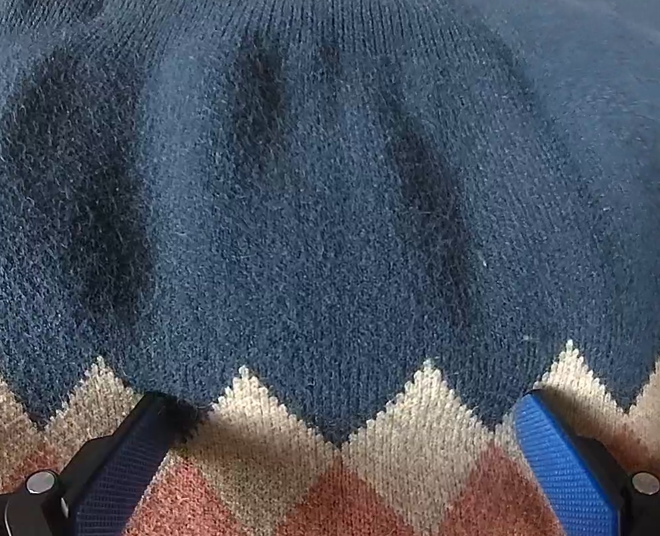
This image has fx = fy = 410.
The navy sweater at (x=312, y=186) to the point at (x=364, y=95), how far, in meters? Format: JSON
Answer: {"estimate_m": 0.041}
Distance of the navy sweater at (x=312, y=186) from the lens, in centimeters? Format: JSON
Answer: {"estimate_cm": 11.3}
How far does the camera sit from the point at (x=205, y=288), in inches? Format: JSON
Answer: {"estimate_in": 4.2}
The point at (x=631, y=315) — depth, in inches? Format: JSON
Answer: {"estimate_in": 4.1}
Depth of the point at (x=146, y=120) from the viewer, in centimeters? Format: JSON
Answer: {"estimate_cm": 12.3}
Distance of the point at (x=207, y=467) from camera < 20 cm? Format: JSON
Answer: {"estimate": true}
